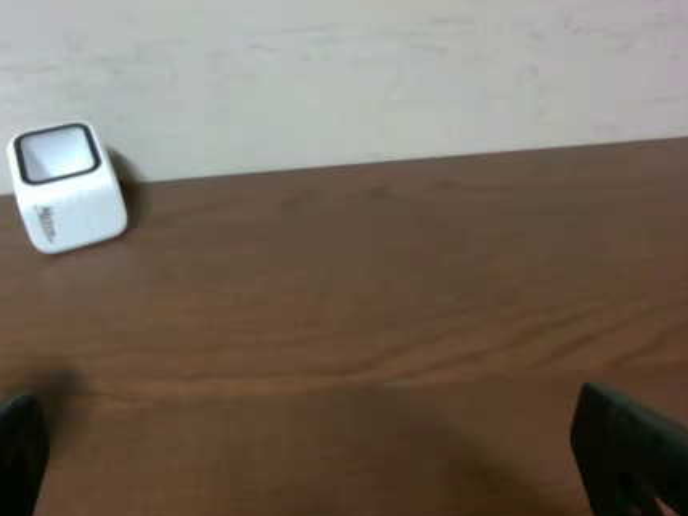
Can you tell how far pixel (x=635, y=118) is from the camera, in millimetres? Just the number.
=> 622
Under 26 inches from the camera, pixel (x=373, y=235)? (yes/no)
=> yes
